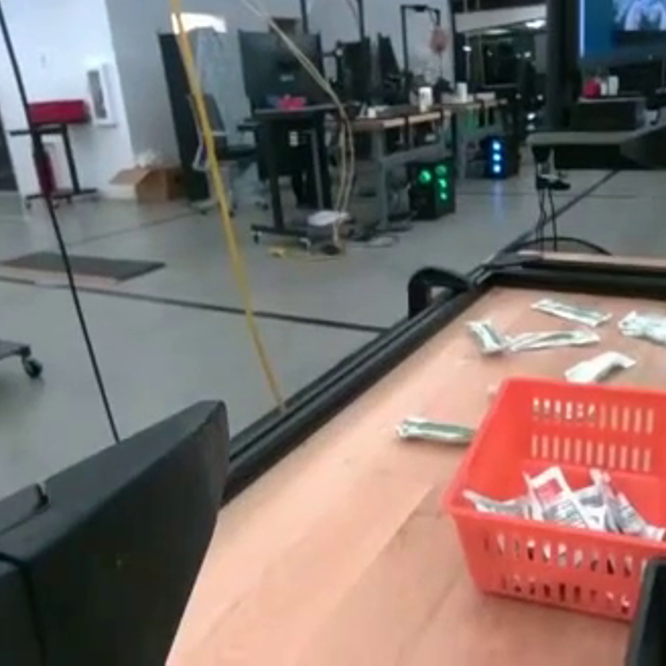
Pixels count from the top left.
Input: Determine how far the end effector tips are from the orange tray at 575,494.
[1] 11.5 cm [2] 28.7 cm [3] 7.3 cm [4] 18.2 cm
Output: 2
